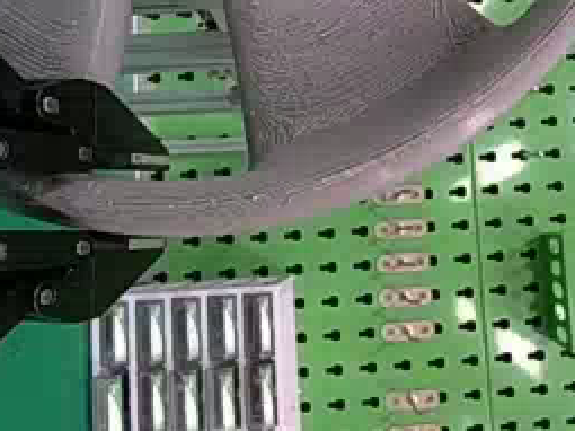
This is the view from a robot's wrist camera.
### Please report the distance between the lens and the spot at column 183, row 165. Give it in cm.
76 cm

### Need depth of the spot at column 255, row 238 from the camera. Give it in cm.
74 cm

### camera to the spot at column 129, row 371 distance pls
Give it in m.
0.59 m

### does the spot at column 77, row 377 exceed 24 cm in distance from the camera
yep

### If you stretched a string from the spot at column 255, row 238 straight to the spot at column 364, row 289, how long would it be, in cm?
18 cm

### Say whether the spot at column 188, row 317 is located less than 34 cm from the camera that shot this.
nope

